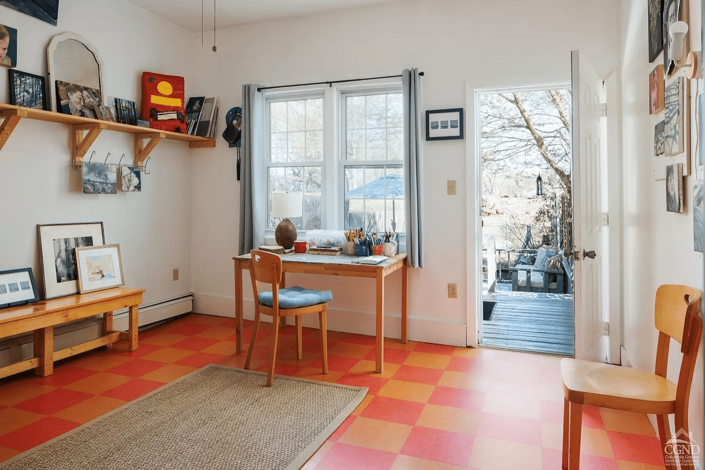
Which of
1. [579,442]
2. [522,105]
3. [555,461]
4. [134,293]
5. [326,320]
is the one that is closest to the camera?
[579,442]

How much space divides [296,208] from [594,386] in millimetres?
2548

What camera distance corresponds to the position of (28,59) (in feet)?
10.4

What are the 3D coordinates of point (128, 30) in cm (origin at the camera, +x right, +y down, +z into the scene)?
(-192, -175, 395)

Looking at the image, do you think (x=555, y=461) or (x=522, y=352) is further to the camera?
(x=522, y=352)

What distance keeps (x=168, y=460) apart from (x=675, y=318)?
2188mm

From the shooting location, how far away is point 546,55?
3.40m

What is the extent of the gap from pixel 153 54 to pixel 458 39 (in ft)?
8.91

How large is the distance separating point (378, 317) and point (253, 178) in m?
1.81

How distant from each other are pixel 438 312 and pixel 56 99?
3.28 meters

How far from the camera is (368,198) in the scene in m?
4.06

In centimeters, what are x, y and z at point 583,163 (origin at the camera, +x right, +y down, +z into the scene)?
(133, -41, 267)

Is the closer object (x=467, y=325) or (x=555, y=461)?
(x=555, y=461)

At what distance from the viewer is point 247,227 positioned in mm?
4164

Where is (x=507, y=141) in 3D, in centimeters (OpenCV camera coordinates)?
(230, -139, 687)

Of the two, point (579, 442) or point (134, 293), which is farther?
point (134, 293)

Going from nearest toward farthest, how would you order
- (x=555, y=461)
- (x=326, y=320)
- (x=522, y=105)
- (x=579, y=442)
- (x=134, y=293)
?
(x=579, y=442) < (x=555, y=461) < (x=134, y=293) < (x=326, y=320) < (x=522, y=105)

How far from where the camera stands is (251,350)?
10.2ft

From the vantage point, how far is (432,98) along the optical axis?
12.2ft

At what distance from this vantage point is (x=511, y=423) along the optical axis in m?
2.44

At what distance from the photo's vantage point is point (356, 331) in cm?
410

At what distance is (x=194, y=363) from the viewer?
10.9ft

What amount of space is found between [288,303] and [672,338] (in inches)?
80.6
